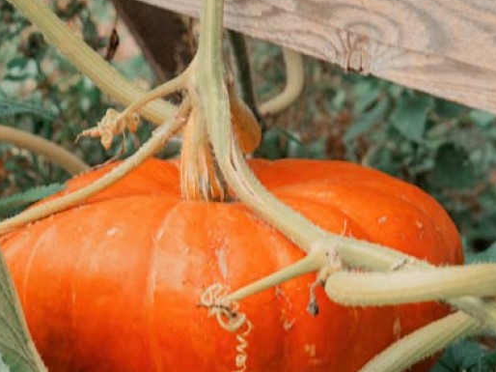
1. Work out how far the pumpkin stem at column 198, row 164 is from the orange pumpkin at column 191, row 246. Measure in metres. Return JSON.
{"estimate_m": 0.085}
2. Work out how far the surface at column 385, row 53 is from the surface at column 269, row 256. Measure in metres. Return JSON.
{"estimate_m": 0.144}
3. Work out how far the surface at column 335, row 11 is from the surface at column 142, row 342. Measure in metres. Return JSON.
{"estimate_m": 0.243}
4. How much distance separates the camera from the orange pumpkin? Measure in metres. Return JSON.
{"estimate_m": 1.115}
